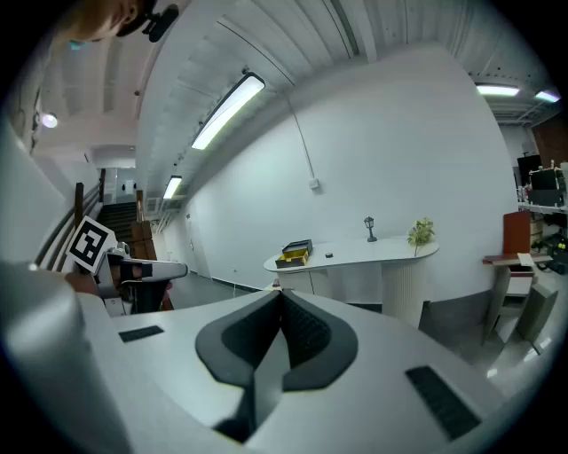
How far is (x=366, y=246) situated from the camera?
819mm

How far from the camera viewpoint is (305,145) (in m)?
1.23

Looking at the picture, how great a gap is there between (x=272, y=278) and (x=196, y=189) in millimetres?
2607

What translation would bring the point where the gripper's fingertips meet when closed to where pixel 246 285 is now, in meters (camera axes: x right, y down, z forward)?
(-0.626, 0.981, 1.947)

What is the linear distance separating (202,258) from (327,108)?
143.34 inches

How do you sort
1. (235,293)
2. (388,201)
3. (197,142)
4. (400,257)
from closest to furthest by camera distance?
(400,257), (388,201), (197,142), (235,293)

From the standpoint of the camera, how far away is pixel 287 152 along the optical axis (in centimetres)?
135.5

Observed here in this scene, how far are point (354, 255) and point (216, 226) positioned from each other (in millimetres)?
2300

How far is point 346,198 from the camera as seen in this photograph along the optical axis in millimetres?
1096

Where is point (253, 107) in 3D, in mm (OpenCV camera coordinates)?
(-417, -1549, 1438)

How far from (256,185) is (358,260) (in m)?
1.43

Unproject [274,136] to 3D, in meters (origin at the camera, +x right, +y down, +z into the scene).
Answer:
(-0.117, -1.030, 1.414)

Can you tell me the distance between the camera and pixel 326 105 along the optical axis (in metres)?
1.04

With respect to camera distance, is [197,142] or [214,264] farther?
[214,264]

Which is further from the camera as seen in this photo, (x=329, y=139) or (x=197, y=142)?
(x=197, y=142)

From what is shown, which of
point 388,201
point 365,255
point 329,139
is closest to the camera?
point 365,255

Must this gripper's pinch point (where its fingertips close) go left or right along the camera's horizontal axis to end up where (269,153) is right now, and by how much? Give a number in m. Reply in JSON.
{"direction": "left", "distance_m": 0.175}

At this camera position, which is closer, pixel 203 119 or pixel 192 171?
pixel 203 119

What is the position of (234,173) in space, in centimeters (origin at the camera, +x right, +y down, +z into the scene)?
(-74.6, -75.2, 187.1)

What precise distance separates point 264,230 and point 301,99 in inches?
62.69

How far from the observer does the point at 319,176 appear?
3.956ft

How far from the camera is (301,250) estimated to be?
97.4 centimetres

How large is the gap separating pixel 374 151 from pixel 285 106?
113.3 cm

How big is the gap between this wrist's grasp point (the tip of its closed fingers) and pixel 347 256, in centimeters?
76.8

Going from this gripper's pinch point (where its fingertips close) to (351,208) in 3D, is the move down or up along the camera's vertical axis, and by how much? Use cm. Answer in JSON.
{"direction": "up", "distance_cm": 18.0}

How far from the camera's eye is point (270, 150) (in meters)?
1.47

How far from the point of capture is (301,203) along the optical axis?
52.92 inches
